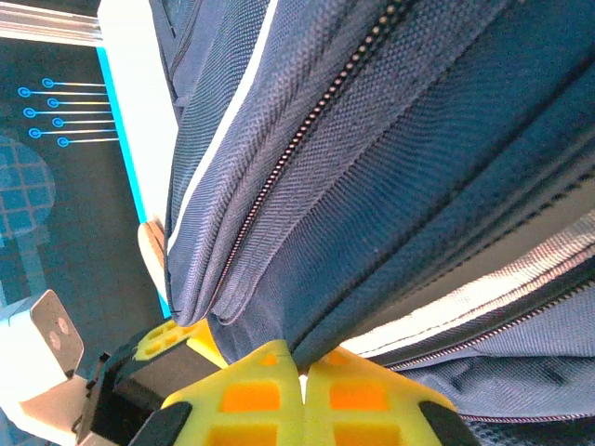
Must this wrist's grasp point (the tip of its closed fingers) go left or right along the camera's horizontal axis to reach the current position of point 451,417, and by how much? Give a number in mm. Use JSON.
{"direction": "right", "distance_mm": 23}

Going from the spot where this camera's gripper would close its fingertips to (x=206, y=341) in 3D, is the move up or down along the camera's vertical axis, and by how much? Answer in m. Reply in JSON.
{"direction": "down", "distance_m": 0.030}

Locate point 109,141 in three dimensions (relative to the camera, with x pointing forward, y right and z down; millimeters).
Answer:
(715, -375, -168)

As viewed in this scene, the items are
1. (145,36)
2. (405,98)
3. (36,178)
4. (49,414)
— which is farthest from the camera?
(36,178)

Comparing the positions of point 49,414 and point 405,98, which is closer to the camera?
point 405,98

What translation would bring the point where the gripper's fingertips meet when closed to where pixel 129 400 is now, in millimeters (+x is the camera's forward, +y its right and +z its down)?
(105, -94, 61)

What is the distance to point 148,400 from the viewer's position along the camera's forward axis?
200 mm

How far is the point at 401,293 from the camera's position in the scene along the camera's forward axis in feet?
0.21

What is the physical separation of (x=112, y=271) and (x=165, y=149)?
0.977ft

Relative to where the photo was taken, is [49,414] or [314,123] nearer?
[314,123]

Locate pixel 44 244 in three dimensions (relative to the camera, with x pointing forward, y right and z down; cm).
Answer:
(62.8, -44.4, 3.2)

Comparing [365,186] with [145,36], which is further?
[145,36]

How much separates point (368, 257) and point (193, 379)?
173mm

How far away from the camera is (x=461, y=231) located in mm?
59

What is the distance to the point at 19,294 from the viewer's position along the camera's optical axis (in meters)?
0.60

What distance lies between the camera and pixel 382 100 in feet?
0.23

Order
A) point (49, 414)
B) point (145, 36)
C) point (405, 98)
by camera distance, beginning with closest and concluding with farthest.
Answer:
point (405, 98) → point (49, 414) → point (145, 36)

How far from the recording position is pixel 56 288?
24.81 inches

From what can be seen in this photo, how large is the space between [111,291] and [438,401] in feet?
2.40

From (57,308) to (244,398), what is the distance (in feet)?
0.62

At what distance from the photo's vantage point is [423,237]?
6.2 cm

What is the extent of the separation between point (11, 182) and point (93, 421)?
0.61 meters

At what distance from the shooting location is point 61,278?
0.64m

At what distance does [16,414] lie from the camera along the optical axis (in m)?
0.19

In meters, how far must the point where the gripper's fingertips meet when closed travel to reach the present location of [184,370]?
0.14

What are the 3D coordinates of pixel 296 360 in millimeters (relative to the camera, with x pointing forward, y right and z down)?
(79, -1, 29)

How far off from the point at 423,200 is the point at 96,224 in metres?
0.74
